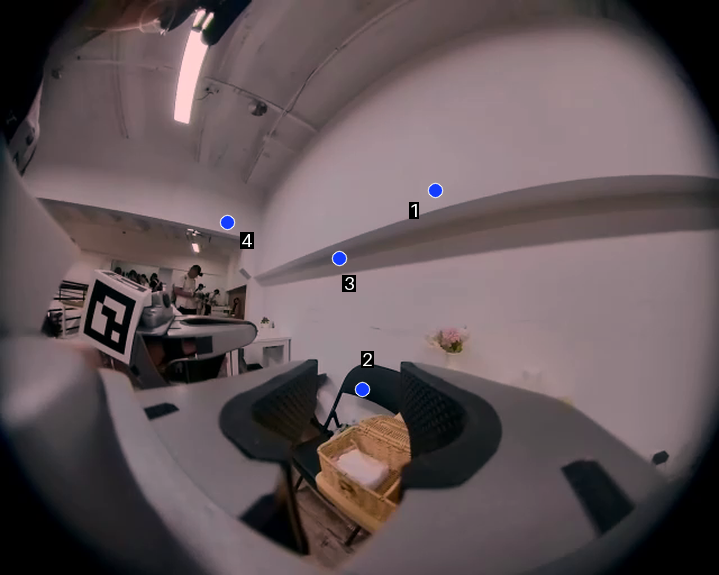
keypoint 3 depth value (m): 1.362
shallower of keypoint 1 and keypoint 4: keypoint 1
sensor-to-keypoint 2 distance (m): 0.903
